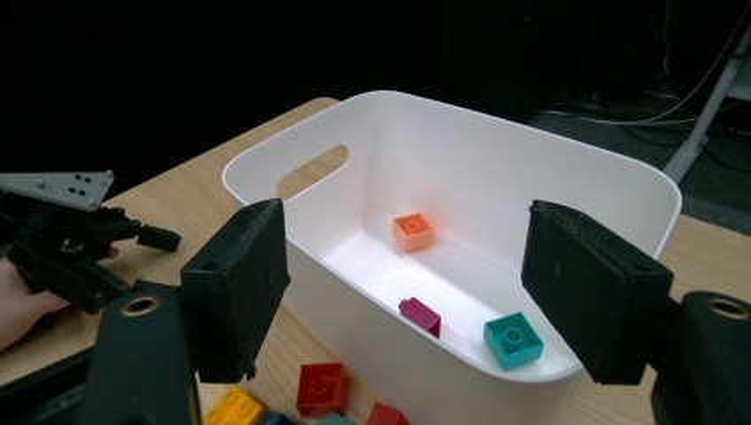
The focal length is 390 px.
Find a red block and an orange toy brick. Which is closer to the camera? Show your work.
Red block: at (321, 388), depth ≈ 28.3 cm
Orange toy brick: at (413, 231), depth ≈ 38.3 cm
Comparison: 28.3 < 38.3
Closer to the camera: red block
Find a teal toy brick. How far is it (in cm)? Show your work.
Location: (512, 340)
Edges: (492, 352), (531, 328)
Size in pixels = √((531 - 492)² + (352 - 328)²) = 46 px
Physical size ≈ 3.5 cm
Depth = focal length · physical size / size in pixels = 390 · 3.5 / 46 = 29.7 cm
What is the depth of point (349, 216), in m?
0.405
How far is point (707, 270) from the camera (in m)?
0.344
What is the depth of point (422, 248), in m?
0.391
